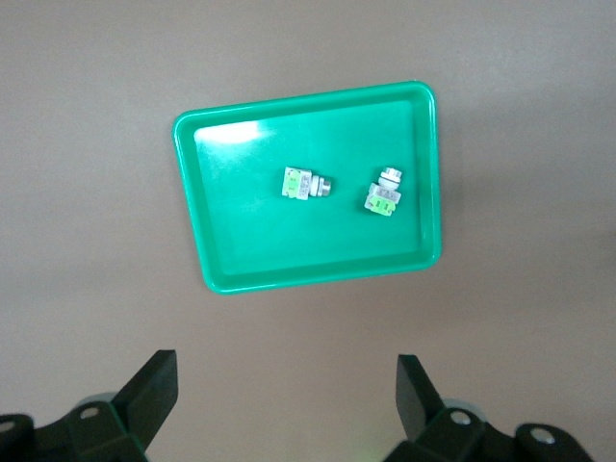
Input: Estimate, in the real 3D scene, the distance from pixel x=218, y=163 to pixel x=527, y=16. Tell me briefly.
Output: Roughly 44.1 centimeters.
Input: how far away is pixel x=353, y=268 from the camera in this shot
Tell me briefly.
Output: Somewhere near 53.8 centimeters.
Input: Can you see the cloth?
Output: no
